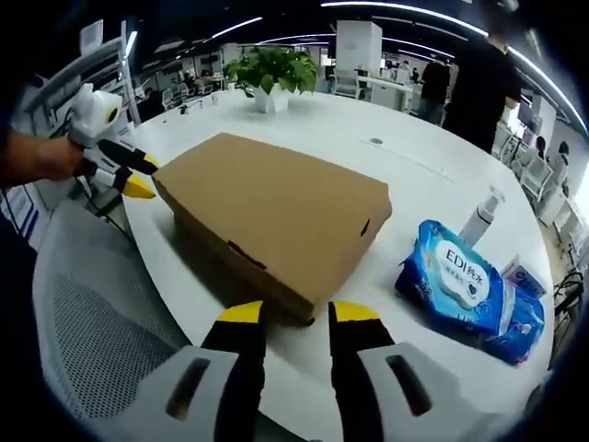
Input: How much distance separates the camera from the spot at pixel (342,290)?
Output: 208 millimetres
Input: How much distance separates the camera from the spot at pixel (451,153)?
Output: 494 millimetres
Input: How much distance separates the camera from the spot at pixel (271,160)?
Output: 235 millimetres
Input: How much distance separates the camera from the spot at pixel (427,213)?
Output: 290 millimetres
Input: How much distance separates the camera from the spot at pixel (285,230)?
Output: 159 millimetres
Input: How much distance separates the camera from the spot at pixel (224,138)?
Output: 296 millimetres
